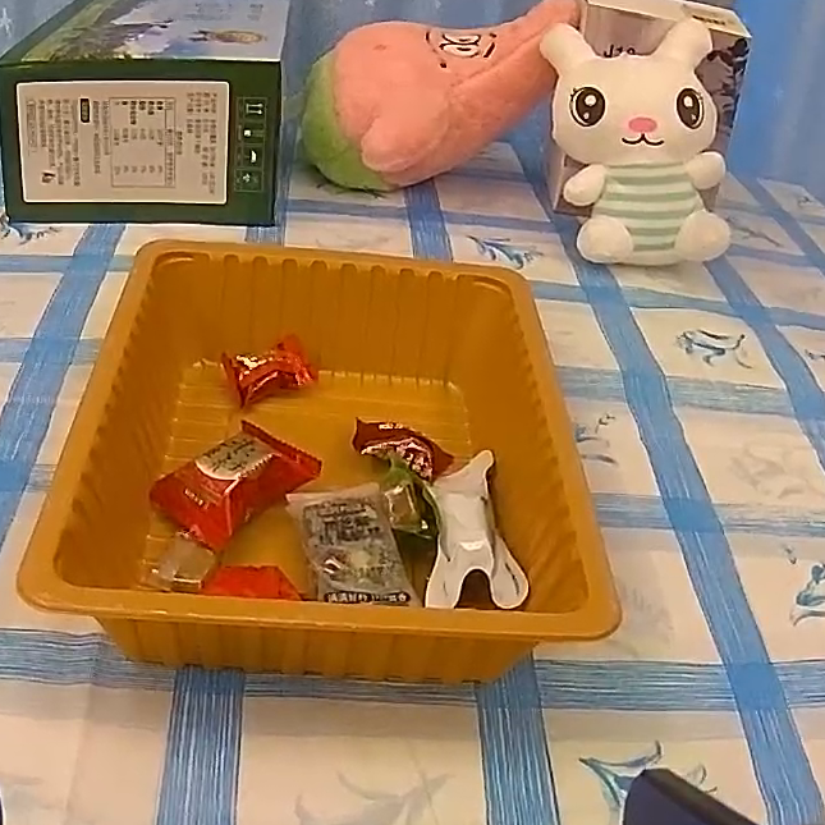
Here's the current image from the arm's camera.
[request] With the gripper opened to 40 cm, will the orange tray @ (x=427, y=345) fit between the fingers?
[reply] yes
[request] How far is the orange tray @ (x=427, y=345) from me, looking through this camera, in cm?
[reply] Roughly 52.6 cm.
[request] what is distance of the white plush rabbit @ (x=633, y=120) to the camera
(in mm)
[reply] I'd say 596 mm.
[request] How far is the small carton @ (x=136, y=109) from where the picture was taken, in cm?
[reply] 60.6 cm.
